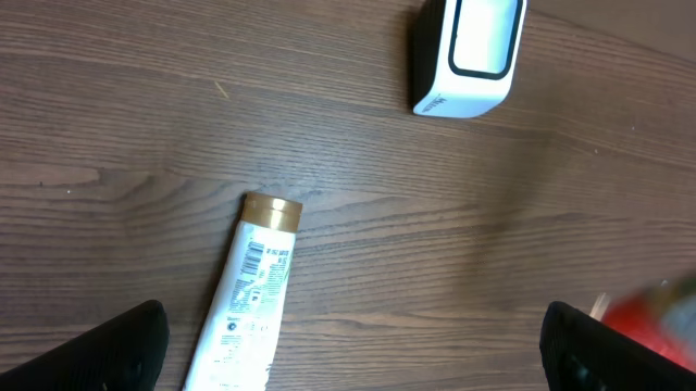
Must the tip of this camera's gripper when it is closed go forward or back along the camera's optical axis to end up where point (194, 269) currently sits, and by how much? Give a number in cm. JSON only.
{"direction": "forward", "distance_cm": 21.0}

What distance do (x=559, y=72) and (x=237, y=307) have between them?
19.07 inches

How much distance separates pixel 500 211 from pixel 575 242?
5.14 inches

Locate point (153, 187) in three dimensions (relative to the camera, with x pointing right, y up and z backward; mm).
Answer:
(-166, 8, -298)

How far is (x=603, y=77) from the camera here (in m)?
0.493

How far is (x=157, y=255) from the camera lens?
0.972 feet

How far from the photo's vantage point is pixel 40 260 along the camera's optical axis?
0.269 m

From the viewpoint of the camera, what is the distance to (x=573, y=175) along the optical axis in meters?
0.464

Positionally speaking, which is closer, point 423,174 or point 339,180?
point 339,180

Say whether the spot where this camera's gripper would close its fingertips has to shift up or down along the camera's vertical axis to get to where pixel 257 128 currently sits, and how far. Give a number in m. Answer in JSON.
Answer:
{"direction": "up", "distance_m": 0.098}

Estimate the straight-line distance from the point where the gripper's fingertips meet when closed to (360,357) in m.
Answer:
0.287

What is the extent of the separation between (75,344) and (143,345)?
0.018 metres

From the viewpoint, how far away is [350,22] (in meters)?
0.367

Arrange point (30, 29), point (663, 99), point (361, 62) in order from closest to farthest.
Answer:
point (30, 29), point (361, 62), point (663, 99)

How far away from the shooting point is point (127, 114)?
29.4 centimetres

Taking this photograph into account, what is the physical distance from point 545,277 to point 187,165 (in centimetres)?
42.8

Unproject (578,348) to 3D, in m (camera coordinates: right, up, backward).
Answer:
(0.049, -0.033, -0.076)

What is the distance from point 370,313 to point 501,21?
1.013ft

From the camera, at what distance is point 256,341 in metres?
0.291

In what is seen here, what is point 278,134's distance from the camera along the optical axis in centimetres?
33.6

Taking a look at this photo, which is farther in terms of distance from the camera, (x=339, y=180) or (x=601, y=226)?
(x=601, y=226)

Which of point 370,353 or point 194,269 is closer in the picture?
point 194,269

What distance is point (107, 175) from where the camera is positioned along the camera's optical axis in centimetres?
28.7

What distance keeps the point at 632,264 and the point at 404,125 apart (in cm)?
39.9

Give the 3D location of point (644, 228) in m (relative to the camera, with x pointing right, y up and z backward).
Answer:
(0.428, -0.046, -0.507)

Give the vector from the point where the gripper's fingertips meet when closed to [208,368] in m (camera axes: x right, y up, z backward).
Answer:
(-0.112, -0.104, -0.185)

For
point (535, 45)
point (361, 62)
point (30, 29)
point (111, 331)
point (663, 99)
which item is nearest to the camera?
point (111, 331)
